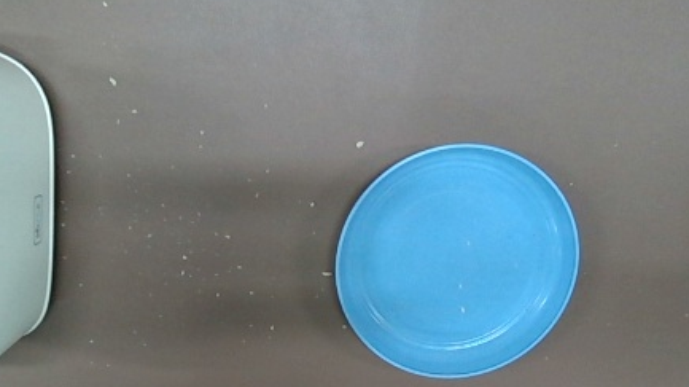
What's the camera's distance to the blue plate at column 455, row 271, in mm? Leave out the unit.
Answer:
523
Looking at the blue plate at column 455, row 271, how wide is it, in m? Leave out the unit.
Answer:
0.198
